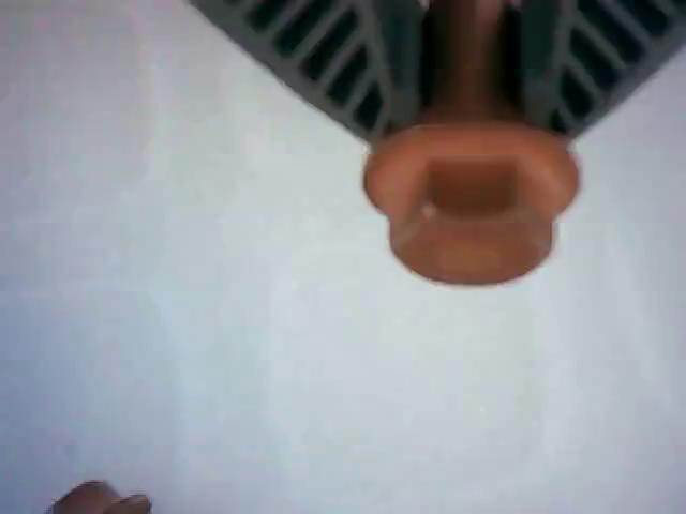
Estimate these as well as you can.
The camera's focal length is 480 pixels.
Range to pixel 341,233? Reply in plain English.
Close to 8.5 inches.
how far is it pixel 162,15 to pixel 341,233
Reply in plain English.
About 4.4 inches.
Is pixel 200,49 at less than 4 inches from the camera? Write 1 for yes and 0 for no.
0
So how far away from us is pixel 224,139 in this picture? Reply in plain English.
About 8.0 inches from the camera.
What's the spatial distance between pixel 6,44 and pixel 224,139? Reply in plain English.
Close to 3.7 inches.
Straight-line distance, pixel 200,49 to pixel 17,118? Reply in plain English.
Somewhere around 3.4 inches.
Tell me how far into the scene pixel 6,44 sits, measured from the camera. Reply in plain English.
I'd say 7.6 inches.
